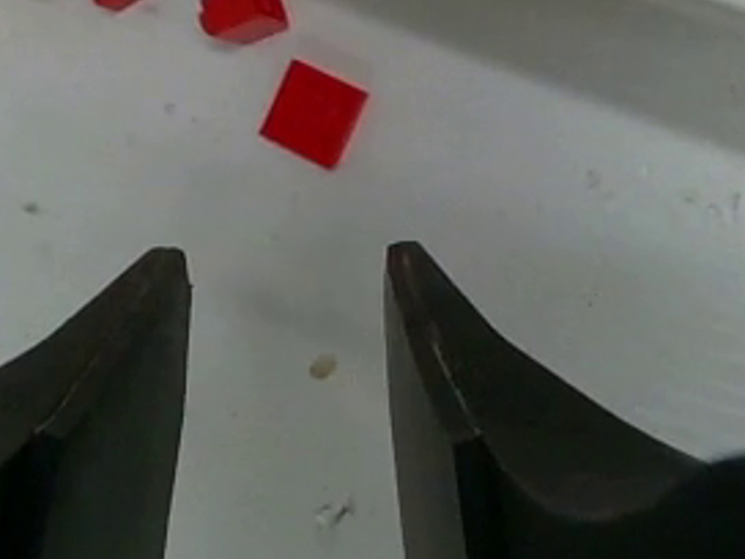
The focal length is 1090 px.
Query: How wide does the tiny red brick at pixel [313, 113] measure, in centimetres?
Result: 1.6 cm
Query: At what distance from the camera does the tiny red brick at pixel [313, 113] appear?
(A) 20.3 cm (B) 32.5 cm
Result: (A)
